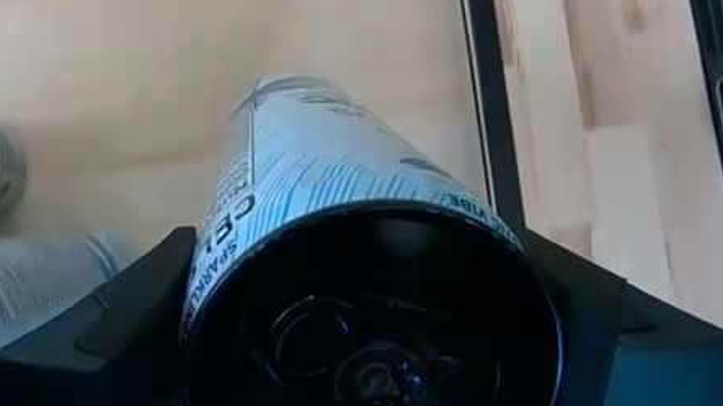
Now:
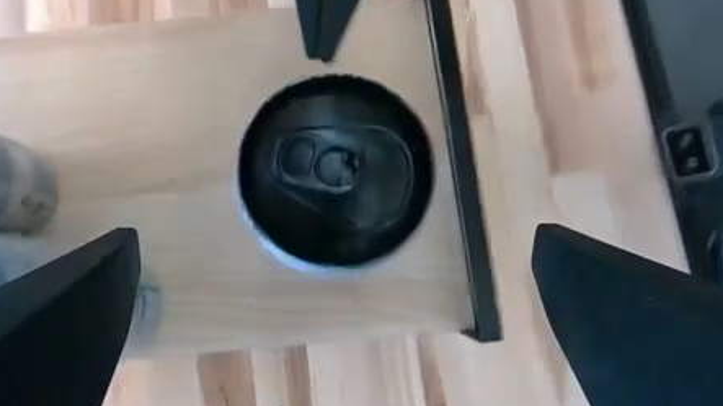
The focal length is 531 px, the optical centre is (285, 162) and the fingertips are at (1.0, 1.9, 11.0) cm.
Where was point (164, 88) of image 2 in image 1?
[147, 45]
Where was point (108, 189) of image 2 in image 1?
[86, 164]
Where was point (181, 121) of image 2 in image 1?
[170, 82]
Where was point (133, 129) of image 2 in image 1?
[112, 94]
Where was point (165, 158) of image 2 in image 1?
[151, 127]
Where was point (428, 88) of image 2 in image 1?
[454, 36]
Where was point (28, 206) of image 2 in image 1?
out of view
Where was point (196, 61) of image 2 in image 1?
[188, 10]
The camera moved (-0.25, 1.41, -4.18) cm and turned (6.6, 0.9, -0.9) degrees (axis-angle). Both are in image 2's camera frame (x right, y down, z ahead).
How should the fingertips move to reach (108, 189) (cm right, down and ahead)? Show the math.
Match in image 1: (86, 164)
Lens distortion: small
Without the rotation = (86, 164) rotated by (-6.6, -0.9, 0.9) degrees = (75, 222)
Disparity in x = 75 - 108 = -33 px
Pixels from centre = 75 - 285 = -210 px
Depth = (focal length * move right - pixels from centre * move ahead) / disparity = (531 * (-0.25) - (-210) * (-4.18)) / (-33) = (-132.75 - 877.8) / (-33) = -1010.55 / (-33) = 30.6 cm
Right of the camera = (x - centre x) * depth / focal length = (108 - 285) * 30.6 / 531 = -10.2 cm
Down from the camera = (y - centre y) * depth / focal length = (189 - 162) * 30.6 / 531 = 1.6 cm
From the fingertips = (right, down, depth) - fingertips = (-10.2, 1.6, 30.6) - (1.0, 1.9, 11.0) = (-11.2, -0.3, 19.6) cm
Would the fingertips close on that exact spot? no
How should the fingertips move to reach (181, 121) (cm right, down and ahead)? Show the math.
Match in image 1: (170, 82)
Lens distortion: small
Without the rotation = (170, 82) rotated by (-6.6, -0.9, 0.9) degrees = (163, 142)
Disparity in y = 142 - 121 = 21 px
Pixels from centre = 142 - 162 = -20 px
Depth = (focal length * move down - pixels from centre * move ahead) / disparity = (531 * 1.41 - (-20) * (-4.18)) / 21 = (748.71 - 83.6) / 21 = 665.11 / 21 = 31.7 cm
Right of the camera = (x - centre x) * depth / focal length = (181 - 285) * 31.7 / 531 = -6.2 cm
Down from the camera = (y - centre y) * depth / focal length = (121 - 162) * 31.7 / 531 = -2.4 cm
From the fingertips = (right, down, depth) - fingertips = (-6.2, -2.4, 31.7) - (1.0, 1.9, 11.0) = (-7.2, -4.3, 20.7) cm
Would the fingertips close on that exact spot? no
